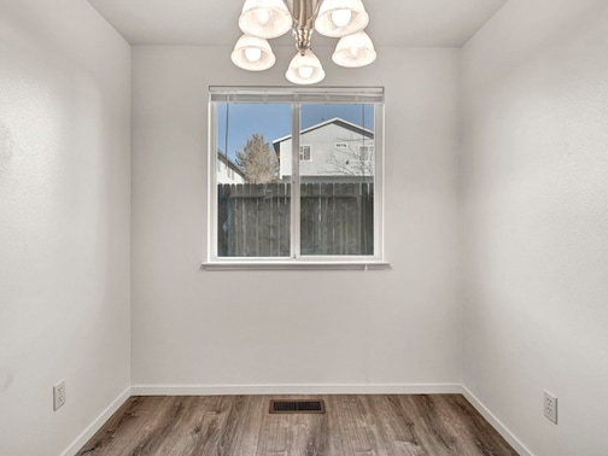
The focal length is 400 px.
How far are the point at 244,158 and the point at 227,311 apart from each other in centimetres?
113

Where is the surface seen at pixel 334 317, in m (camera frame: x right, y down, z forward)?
(0.22, 0.64, 2.92)

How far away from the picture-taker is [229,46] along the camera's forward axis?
2840 mm

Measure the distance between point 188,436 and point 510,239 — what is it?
2.14 meters

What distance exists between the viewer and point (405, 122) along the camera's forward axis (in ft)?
9.54

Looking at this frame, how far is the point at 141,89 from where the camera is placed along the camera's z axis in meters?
2.84

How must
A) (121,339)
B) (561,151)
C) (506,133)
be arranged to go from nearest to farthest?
(561,151), (506,133), (121,339)

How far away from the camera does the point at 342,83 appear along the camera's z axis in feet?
9.47

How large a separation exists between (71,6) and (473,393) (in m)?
3.36

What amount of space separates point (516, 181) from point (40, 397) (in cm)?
261

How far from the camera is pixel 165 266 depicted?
286cm

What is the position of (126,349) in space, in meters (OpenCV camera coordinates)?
(-1.24, 0.84, 2.81)

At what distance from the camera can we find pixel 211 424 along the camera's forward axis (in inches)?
97.6

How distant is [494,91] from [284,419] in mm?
2369

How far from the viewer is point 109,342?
2.56 m

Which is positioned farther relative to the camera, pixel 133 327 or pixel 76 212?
pixel 133 327

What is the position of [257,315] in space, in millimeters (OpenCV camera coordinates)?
(-333, 623, 2901)

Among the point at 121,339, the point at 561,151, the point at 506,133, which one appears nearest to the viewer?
the point at 561,151

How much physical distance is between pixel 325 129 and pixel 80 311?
2.00 metres

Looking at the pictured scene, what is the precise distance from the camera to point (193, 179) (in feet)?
9.37

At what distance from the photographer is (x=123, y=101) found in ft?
8.95

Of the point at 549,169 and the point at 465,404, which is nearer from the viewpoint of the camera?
the point at 549,169
